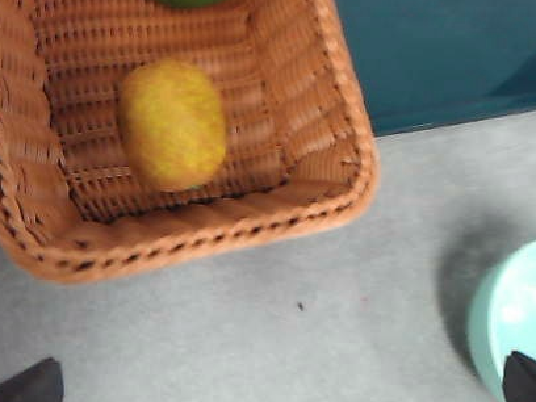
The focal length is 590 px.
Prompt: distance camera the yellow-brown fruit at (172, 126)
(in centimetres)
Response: about 30.5 centimetres

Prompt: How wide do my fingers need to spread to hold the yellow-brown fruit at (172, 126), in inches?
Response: about 2.1 inches

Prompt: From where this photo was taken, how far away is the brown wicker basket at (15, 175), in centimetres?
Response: about 27.5 centimetres

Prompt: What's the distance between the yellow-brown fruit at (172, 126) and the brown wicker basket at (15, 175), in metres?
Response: about 0.078 metres

